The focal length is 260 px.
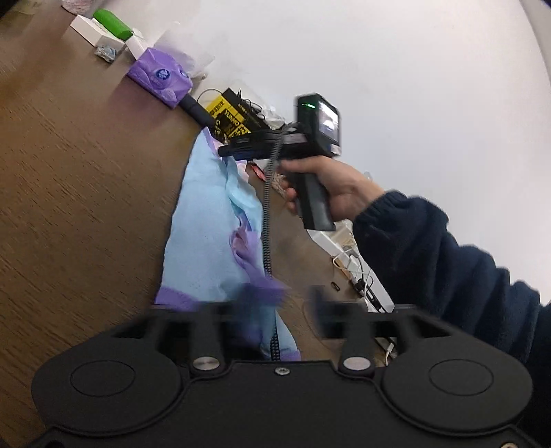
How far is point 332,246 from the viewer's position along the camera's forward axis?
664mm

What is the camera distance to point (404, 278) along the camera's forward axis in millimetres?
261

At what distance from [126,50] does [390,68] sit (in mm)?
800

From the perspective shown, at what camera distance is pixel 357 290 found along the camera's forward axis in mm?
628

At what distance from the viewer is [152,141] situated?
1.001 ft

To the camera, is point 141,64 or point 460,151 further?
point 460,151

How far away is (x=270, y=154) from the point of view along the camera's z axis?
35.0 centimetres

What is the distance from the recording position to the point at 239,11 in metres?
0.540

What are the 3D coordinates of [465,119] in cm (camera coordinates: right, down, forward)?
(74.3, -42.9, 77.0)

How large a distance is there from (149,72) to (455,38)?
104.2 cm

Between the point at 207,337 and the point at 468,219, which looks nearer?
the point at 207,337

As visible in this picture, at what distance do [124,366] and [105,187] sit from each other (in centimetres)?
17.7

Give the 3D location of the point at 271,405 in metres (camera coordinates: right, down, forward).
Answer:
(-0.002, 0.038, 0.045)

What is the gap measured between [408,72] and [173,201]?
848 mm

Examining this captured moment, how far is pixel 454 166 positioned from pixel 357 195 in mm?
854

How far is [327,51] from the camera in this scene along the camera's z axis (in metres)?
0.632

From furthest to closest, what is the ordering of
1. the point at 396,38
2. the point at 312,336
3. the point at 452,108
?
the point at 452,108, the point at 396,38, the point at 312,336

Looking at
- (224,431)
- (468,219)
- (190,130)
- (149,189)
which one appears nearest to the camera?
(224,431)

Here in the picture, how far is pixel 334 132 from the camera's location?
0.332 m

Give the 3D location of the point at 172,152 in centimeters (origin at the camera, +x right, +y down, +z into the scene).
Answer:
(-15.6, -10.6, 33.6)

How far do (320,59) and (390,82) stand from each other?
0.249 m

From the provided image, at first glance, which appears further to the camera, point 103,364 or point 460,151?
point 460,151

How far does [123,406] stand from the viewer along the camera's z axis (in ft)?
0.121
